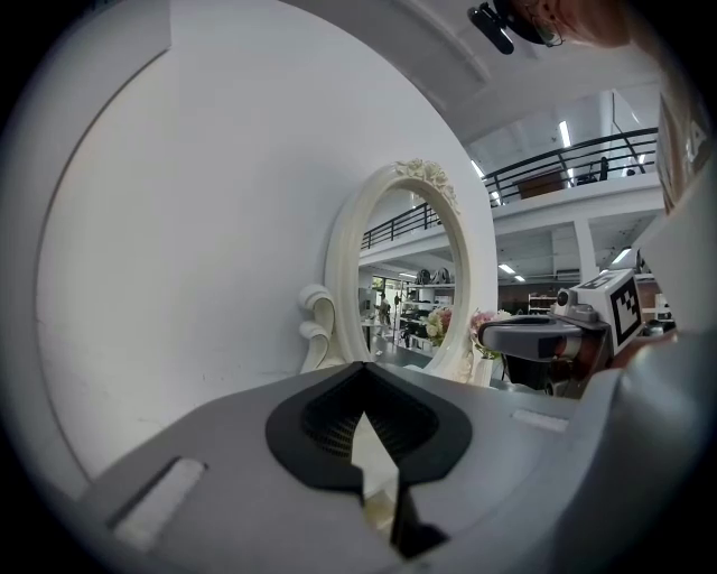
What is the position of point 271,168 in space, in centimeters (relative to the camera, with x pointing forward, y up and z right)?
(27.6, 23.4, -17.8)

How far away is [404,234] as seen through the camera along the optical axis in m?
0.473

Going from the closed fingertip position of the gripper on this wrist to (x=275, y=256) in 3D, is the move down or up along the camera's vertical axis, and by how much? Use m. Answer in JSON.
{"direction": "up", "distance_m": 0.106}

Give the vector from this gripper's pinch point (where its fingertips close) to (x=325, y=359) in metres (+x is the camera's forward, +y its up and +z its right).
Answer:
(0.168, -0.076, -0.069)

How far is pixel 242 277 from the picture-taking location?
25.5cm

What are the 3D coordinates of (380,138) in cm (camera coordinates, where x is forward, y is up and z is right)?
(41.9, 44.9, 6.0)

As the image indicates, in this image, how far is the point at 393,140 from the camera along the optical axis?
0.446 metres

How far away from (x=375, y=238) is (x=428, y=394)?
0.372 m

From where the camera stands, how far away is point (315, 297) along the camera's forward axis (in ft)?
0.880

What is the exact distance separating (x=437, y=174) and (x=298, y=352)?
0.604 m

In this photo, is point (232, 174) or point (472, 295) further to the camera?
point (472, 295)

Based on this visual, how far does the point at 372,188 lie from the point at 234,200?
0.887 feet

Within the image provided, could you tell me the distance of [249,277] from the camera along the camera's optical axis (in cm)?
26.1

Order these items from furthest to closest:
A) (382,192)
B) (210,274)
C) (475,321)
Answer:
(475,321), (382,192), (210,274)

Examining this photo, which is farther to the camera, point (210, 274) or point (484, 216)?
point (484, 216)

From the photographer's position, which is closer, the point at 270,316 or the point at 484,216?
the point at 270,316

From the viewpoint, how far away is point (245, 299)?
0.845 ft

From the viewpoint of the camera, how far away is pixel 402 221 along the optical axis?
0.461 m

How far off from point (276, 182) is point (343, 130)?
0.836 feet

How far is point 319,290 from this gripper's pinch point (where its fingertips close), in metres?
0.187

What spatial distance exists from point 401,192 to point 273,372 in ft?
1.749

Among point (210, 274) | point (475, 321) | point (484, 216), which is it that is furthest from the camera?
point (484, 216)

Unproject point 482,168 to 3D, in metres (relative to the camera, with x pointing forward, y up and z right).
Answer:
(3.212, 2.948, 3.068)

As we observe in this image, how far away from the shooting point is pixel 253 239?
265 mm

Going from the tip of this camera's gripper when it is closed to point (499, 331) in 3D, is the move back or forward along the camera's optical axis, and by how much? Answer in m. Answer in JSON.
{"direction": "forward", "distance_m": 0.027}

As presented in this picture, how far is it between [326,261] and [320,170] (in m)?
0.214

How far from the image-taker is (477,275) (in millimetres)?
590
